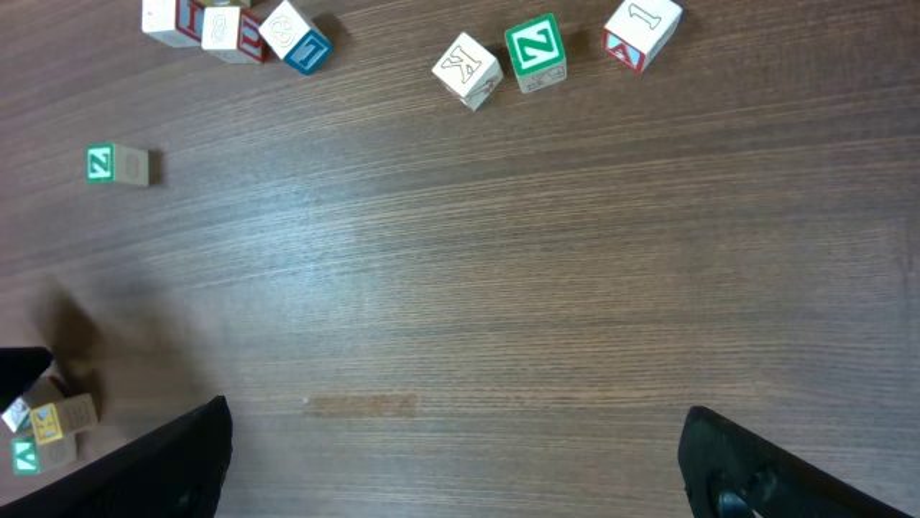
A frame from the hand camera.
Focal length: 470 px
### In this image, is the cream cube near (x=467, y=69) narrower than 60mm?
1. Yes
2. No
1. Yes

